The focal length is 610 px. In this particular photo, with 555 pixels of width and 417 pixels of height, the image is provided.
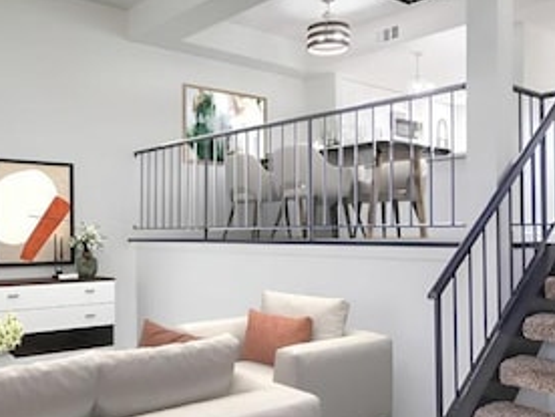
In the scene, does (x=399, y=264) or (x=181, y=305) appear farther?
(x=181, y=305)

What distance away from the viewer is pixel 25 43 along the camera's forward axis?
234 inches

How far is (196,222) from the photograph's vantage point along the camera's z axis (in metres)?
7.18

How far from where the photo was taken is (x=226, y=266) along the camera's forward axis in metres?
5.70

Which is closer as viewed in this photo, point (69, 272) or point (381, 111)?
point (69, 272)

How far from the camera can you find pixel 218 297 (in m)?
5.78

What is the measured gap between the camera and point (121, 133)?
6805 millimetres

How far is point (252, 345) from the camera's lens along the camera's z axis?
13.1 ft

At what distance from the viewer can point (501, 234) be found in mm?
3786

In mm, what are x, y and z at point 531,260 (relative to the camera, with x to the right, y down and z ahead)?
(1480, 307, 3890)

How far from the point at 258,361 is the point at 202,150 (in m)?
4.02

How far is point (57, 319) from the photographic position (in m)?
5.57

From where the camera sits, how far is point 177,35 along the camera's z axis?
6731mm

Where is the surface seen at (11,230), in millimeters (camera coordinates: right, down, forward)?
(-2647, 220, 5792)

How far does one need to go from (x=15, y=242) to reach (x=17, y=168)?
75 centimetres

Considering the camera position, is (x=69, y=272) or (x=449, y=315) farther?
(x=69, y=272)

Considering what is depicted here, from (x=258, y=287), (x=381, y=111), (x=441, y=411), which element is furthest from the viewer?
(x=381, y=111)

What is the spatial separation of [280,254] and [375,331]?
111cm

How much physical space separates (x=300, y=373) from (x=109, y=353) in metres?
1.45

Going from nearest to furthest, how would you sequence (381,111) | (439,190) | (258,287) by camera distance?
(258,287), (439,190), (381,111)

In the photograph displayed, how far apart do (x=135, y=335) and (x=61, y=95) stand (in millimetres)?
2745

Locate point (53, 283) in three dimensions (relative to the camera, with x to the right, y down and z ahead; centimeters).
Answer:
(-213, 70, 558)

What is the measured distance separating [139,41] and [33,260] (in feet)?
9.19
